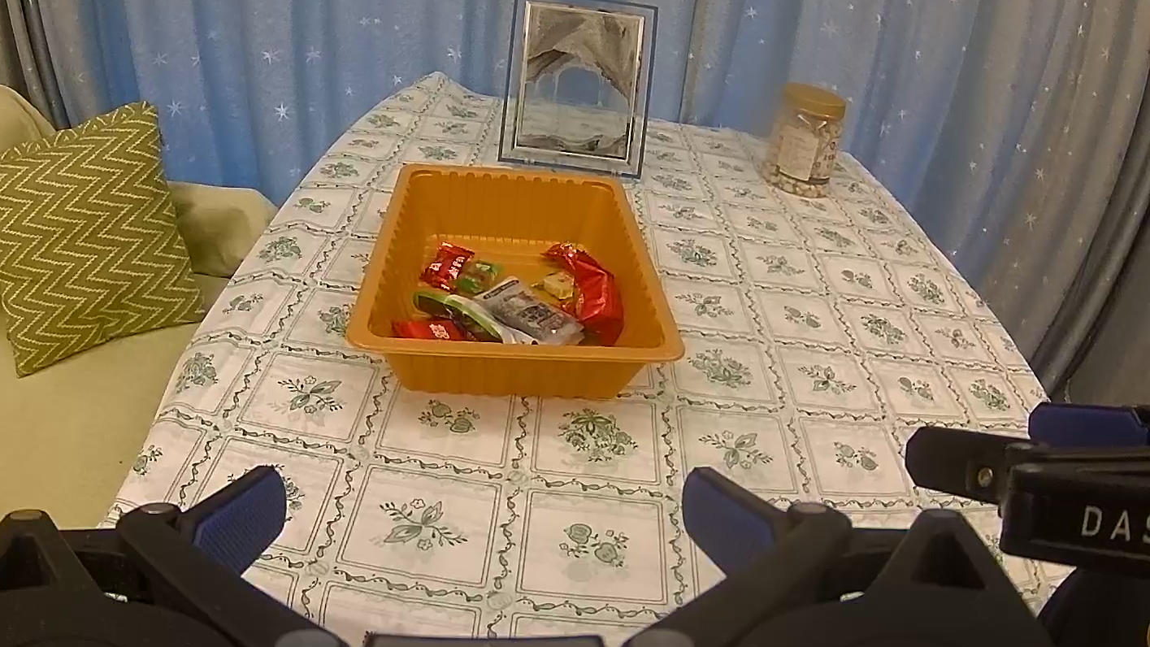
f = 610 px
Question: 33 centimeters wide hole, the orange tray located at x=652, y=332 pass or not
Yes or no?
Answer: Yes.

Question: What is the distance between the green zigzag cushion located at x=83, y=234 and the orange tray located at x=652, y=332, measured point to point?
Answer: Measured point to point, the green zigzag cushion located at x=83, y=234 and the orange tray located at x=652, y=332 are 90.3 centimeters apart.

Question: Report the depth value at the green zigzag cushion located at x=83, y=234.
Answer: The camera sees the green zigzag cushion located at x=83, y=234 at a depth of 83.6 centimeters.

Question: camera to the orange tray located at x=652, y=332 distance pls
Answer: Along the camera's viewing axis, the orange tray located at x=652, y=332 is 40.4 centimeters out.

